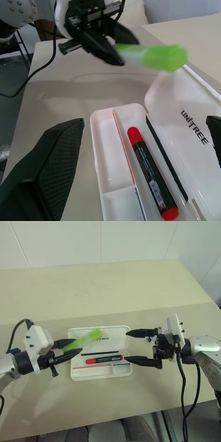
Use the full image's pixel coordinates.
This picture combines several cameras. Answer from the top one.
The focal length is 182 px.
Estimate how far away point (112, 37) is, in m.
0.243
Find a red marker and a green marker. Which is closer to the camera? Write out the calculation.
Red marker: pixel (150, 172), depth ≈ 20.1 cm
Green marker: pixel (155, 56), depth ≈ 16.6 cm
Compare the depths: 16.6 < 20.1
Answer: green marker
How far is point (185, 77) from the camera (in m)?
0.223
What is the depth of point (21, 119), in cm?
31.0
